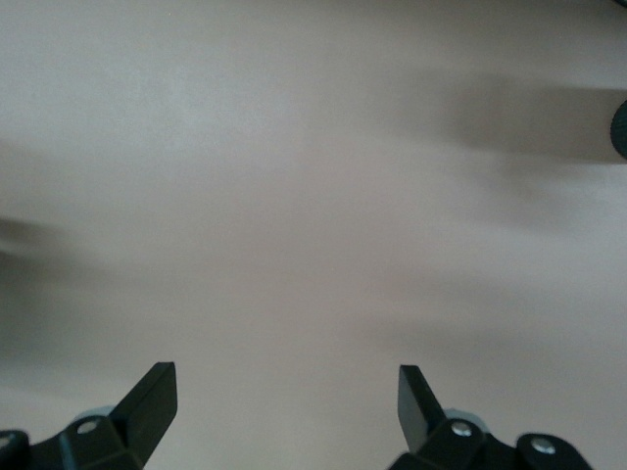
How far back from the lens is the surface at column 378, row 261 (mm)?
551

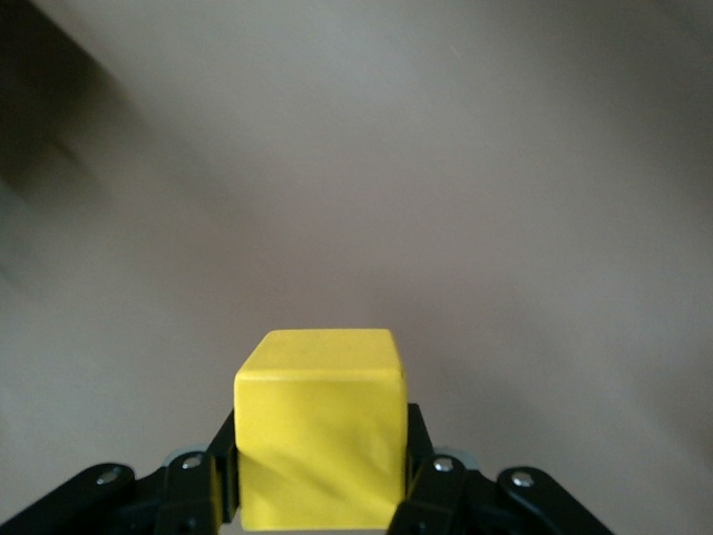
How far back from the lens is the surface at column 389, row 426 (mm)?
127

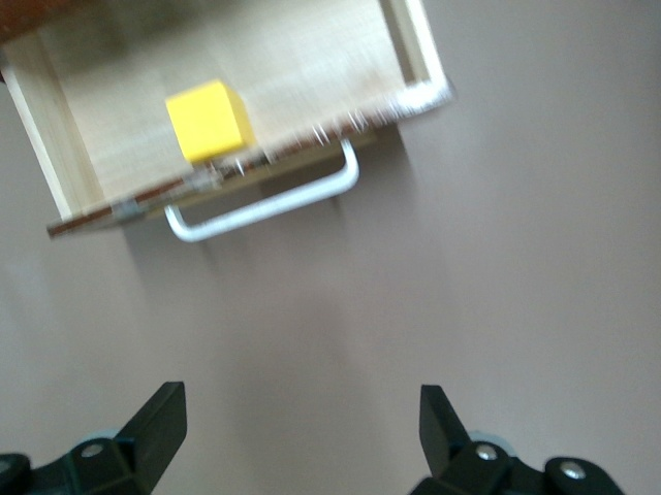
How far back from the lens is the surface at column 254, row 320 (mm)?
489

